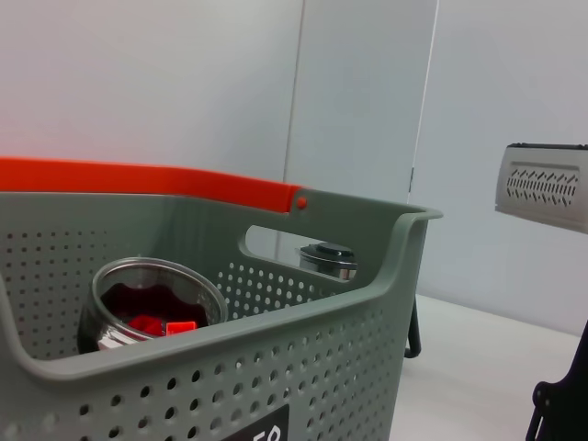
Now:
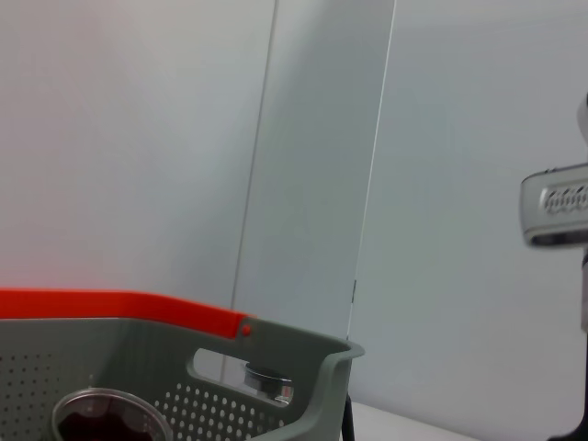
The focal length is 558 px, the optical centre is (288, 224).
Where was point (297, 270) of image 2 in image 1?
[351, 154]
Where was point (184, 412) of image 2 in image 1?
[238, 291]
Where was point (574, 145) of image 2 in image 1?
out of view
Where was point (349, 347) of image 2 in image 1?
[424, 210]
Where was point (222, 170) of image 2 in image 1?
[266, 34]
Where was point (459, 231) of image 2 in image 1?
[533, 106]
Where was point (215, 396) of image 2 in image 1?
[270, 274]
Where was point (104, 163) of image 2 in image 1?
[133, 20]
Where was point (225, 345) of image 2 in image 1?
[279, 220]
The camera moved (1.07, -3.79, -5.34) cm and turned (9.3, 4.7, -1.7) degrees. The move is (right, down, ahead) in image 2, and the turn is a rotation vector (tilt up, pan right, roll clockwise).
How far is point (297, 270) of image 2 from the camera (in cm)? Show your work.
In image 1: (351, 154)
Lens distortion: small
Without the rotation = (351, 154) rotated by (-9.3, -4.7, 1.7) degrees = (305, 246)
Disparity in y = 246 − 270 = -24 px
Pixels from centre = 246 − 224 = 22 px
Depth = (focal length × move down − pixels from centre × move ahead) / disparity = (558 × (-3.79) − 22 × (-5.34)) / (-24) = (-2114.82 − (-117.48)) / (-24) = -1997.34 / (-24) = 83.2 cm
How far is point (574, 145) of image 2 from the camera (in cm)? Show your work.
In image 1: out of view, so can't triangulate
Depth ≈ 86.3 cm
